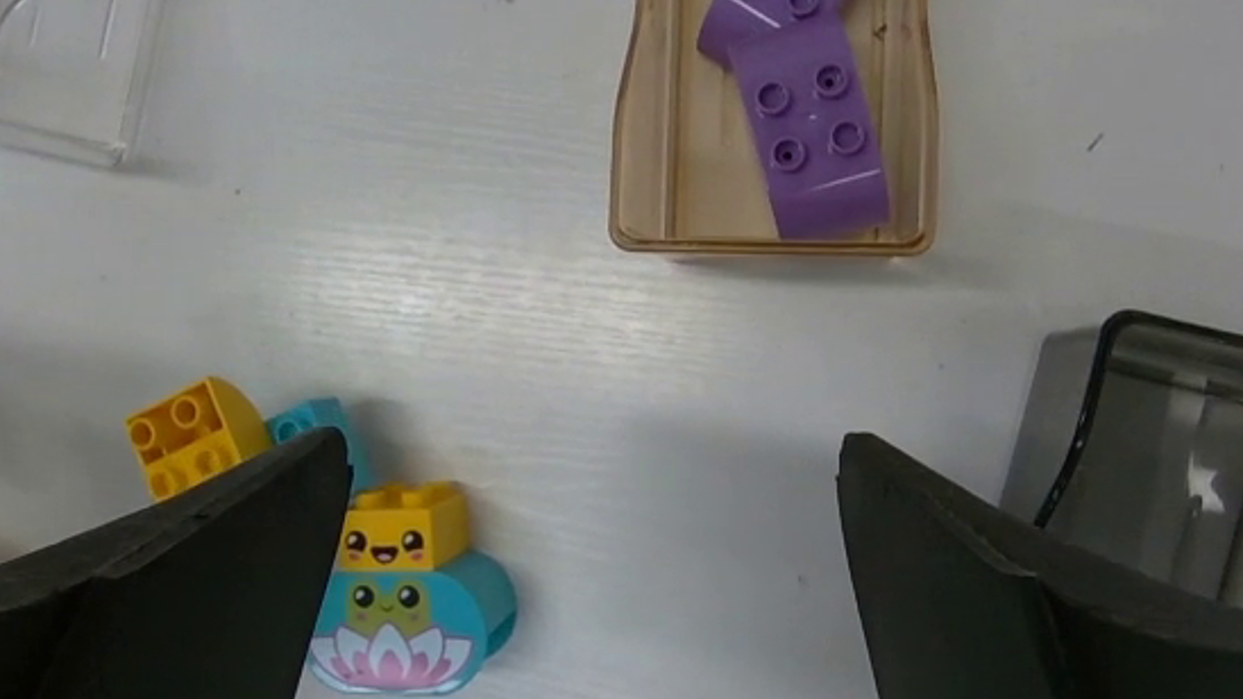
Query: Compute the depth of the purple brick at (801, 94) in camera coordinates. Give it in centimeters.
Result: About 24 cm.
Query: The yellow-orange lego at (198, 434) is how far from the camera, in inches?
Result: Around 10 in.
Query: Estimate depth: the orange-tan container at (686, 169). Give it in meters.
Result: About 0.29 m from the camera.
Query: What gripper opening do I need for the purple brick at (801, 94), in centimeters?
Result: Probably around 3 cm.
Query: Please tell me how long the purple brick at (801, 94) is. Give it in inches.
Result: Best guess, 2 in.
